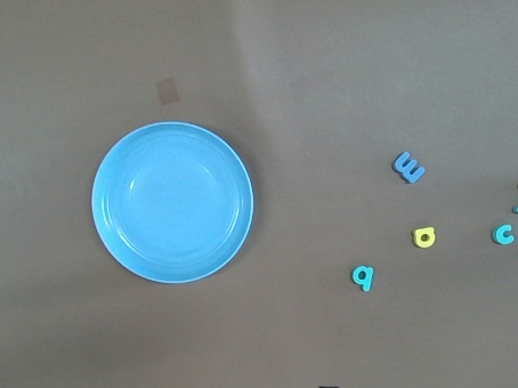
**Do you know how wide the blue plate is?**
7.8 in

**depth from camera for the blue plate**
22.0 in

